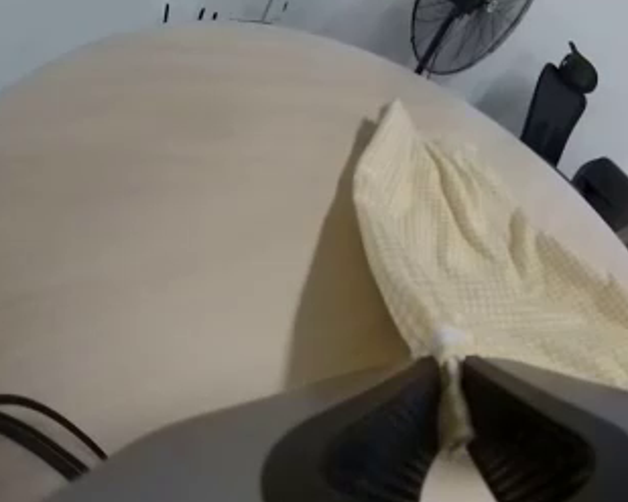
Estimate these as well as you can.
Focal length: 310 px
### what depth is the spot at pixel (608, 200) at
I need it in m.
1.043 m

### Along the viewing direction, how far away is the spot at pixel (263, 102)? I need it in m.
0.324 m

### The spot at pixel (192, 161) — depth? I need it in m.
0.240 m

### What is the distance between the camera and the spot at pixel (362, 216)? I need it in m.
0.232 m

### What is the depth value of the spot at pixel (435, 31)? I need it in m.
1.075 m

### What's the as-the-crow-flies distance from the spot at pixel (435, 31) to the spot at pixel (202, 59)? I need it in m.
1.219 m

### What distance is there between the spot at pixel (192, 161) and the spot at pixel (263, 102)? I need it in m.
0.129 m

